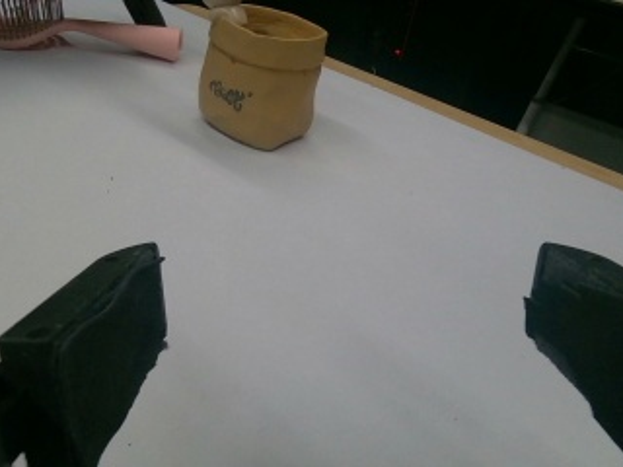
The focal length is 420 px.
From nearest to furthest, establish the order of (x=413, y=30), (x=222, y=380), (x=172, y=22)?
(x=222, y=380)
(x=172, y=22)
(x=413, y=30)

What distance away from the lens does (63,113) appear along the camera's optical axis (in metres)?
0.29

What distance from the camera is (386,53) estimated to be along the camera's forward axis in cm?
188.2

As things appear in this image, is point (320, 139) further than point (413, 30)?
No

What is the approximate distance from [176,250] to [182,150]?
0.10m

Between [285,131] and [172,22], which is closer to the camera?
[285,131]

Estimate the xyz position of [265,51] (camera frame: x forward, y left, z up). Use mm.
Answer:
(254, 28, 110)

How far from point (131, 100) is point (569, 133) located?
1.56 m

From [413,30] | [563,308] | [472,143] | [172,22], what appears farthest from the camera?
[413,30]

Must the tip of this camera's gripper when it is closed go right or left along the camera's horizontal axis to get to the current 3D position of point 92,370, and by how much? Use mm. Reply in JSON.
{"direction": "left", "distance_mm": 42}

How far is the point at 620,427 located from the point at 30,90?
14.94 inches

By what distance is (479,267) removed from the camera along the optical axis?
0.23 meters

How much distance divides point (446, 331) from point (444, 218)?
94mm

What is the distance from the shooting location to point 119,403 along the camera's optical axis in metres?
0.07

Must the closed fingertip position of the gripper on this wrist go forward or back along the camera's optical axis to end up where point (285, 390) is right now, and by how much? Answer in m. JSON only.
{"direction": "forward", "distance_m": 0.045}

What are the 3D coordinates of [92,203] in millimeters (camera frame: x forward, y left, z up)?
(222, 115, 16)

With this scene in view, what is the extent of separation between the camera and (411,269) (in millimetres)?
224

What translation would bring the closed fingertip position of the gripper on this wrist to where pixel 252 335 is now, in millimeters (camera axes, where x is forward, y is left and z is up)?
(61, 33, -35)

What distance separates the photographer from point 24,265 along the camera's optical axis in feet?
0.59

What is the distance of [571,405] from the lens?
174mm

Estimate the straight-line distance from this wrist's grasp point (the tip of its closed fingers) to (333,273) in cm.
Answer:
9.9

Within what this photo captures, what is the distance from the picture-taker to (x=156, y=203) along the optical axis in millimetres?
231

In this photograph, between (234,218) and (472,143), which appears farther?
(472,143)

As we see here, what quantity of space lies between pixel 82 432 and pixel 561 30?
1654 mm

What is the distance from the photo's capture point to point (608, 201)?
331mm

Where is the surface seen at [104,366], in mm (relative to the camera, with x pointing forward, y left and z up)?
(68, 33, -21)

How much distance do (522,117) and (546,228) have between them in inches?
56.11
